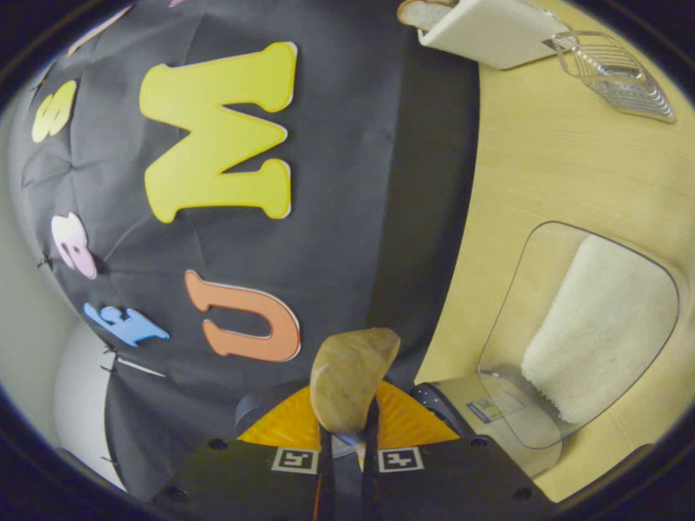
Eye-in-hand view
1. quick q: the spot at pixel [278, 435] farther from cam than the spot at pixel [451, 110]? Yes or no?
no
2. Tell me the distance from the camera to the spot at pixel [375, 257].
52 centimetres
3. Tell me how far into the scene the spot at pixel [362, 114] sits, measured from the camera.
37 centimetres
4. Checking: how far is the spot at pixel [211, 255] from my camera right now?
52 centimetres
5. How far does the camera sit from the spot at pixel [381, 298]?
58 centimetres
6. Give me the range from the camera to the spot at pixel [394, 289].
58 centimetres
